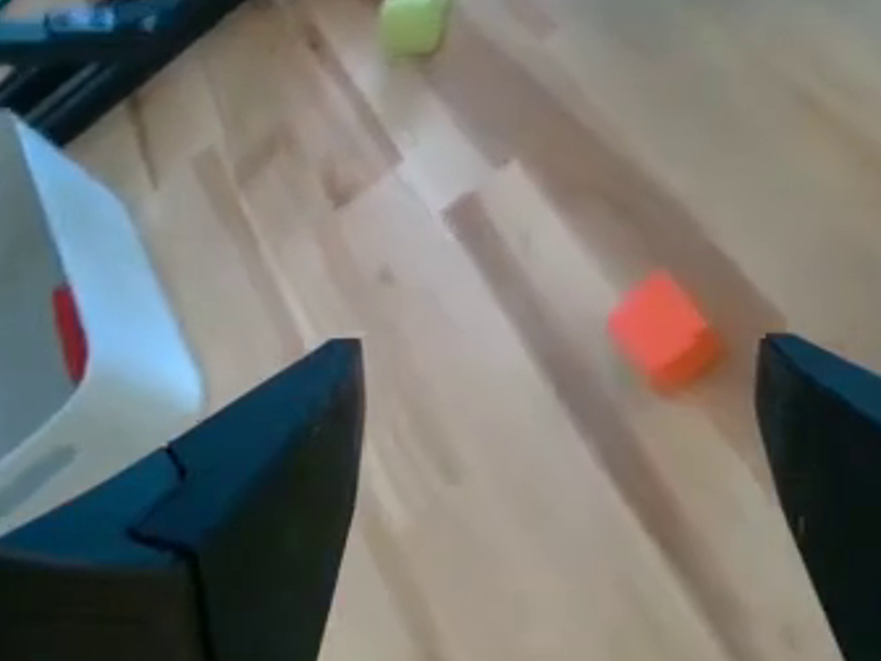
(1) Is 'go right' good advice for getting the gripper to the orange cube at pixel 667,339, judging by the camera view? Return JSON.
Solution: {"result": "yes"}
(2) Are both of these false from the camera's view: 'the orange cube at pixel 667,339 is left of the gripper' and 'the gripper is right of the orange cube at pixel 667,339'? Return JSON.
Solution: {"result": "yes"}
